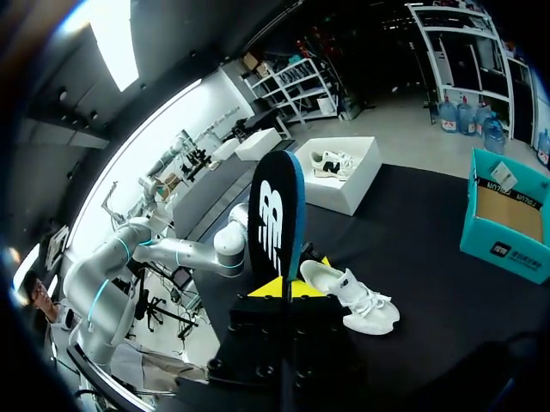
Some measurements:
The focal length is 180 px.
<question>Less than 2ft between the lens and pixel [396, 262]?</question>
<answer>Yep.</answer>
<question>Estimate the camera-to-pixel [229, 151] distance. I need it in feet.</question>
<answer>7.3ft.</answer>
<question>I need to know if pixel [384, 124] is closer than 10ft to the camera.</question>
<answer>Yep.</answer>
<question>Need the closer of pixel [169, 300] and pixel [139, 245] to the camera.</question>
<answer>Pixel [139, 245].</answer>
